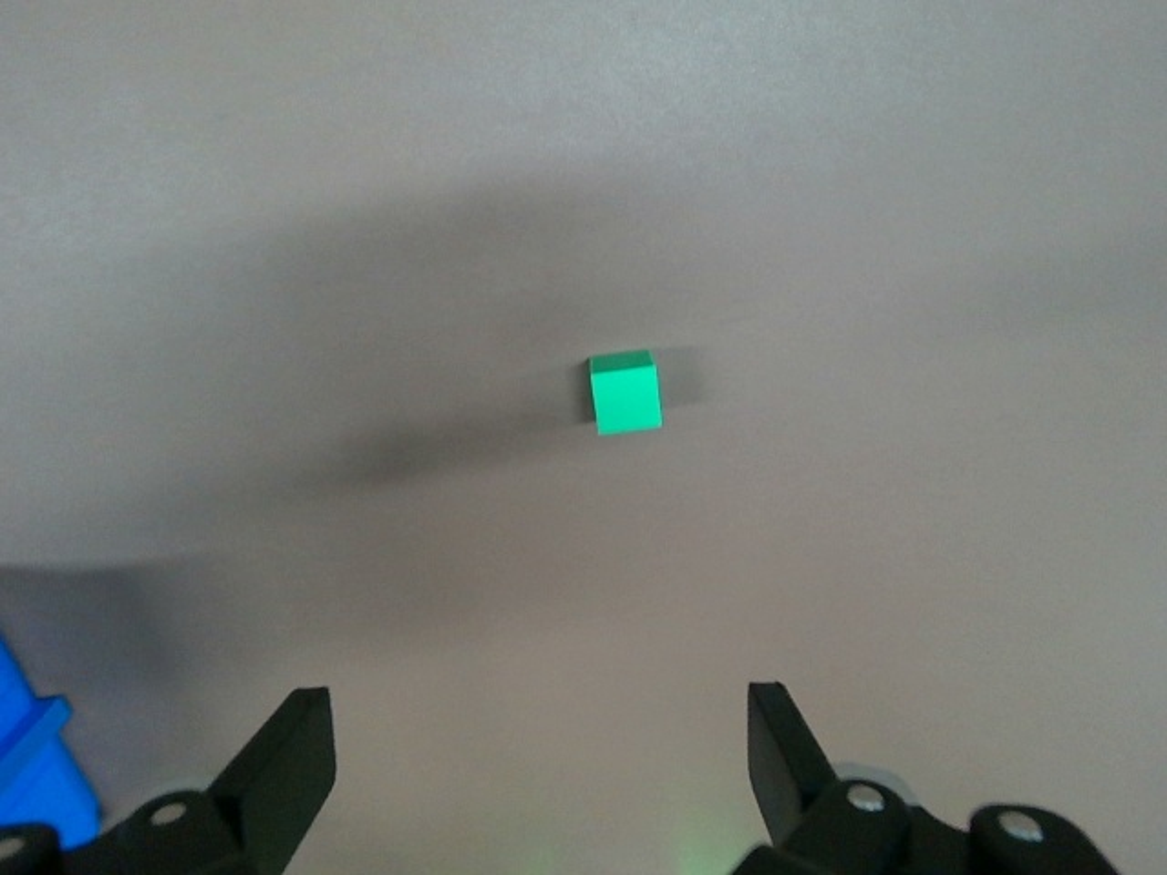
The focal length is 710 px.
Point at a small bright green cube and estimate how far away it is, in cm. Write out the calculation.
Position in the image: (626, 387)
Endpoints: (621, 352), (630, 430)
Size in the image = sqrt((630 - 621)^2 + (430 - 352)^2) = 79 px
Actual size ≈ 4.4 cm
Depth = focal length * actual size / size in the image = 710 * 4.4 / 79 = 39.5 cm
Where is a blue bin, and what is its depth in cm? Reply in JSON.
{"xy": [46, 788], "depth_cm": 49.4}
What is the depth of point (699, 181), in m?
0.37
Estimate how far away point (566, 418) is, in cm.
41.9
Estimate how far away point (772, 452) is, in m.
0.43
